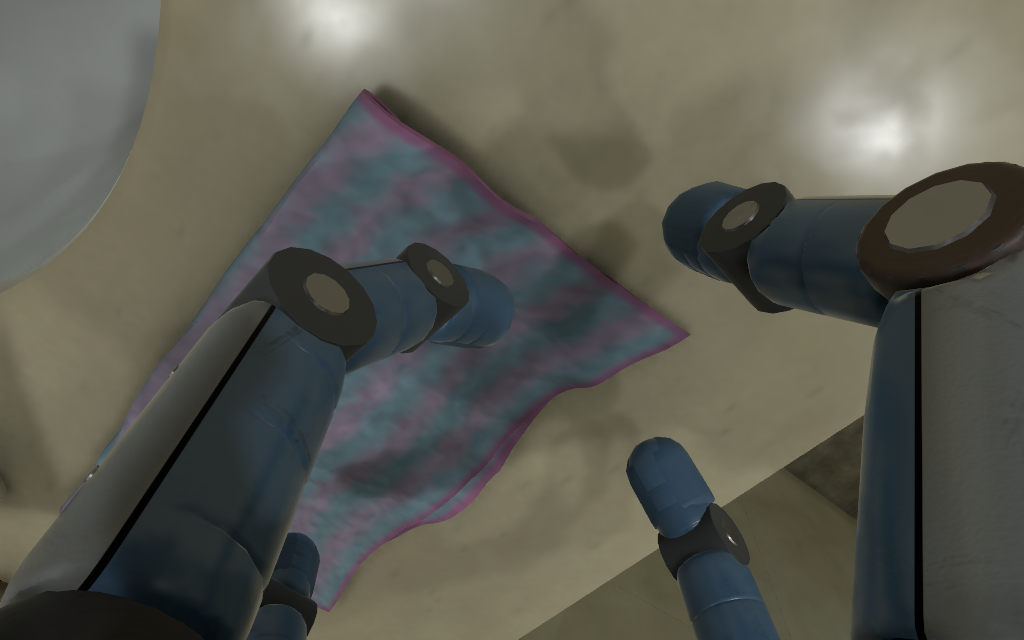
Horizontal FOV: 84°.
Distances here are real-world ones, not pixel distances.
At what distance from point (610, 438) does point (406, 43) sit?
16.4 cm

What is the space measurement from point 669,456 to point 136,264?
19.8 centimetres

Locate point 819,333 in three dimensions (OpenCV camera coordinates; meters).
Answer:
(0.110, 0.005, 0.203)

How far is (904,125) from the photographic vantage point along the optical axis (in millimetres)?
165

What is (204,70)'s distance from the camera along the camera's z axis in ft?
0.55

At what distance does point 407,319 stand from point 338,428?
0.14 meters

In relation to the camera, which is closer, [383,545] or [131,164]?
[131,164]

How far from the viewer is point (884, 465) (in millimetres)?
61

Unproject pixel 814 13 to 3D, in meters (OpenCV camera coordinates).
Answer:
(0.081, -0.082, 0.152)

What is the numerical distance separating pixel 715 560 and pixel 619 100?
13.6 centimetres

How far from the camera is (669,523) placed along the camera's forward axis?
17.4 centimetres

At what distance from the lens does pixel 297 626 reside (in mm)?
174

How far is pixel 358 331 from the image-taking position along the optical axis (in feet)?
0.32

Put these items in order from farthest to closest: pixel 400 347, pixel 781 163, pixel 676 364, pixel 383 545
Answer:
pixel 383 545 → pixel 676 364 → pixel 781 163 → pixel 400 347

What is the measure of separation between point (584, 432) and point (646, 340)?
0.177ft

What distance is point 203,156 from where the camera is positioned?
0.598 feet

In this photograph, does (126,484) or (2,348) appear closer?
(126,484)

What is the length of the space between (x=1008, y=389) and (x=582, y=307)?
0.14m

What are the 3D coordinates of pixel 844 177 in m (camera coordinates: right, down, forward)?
(0.102, -0.044, 0.174)

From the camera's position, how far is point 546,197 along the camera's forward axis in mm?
183

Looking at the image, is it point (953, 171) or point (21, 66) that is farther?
point (21, 66)

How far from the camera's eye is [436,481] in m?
0.25

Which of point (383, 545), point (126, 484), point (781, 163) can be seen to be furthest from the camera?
point (383, 545)
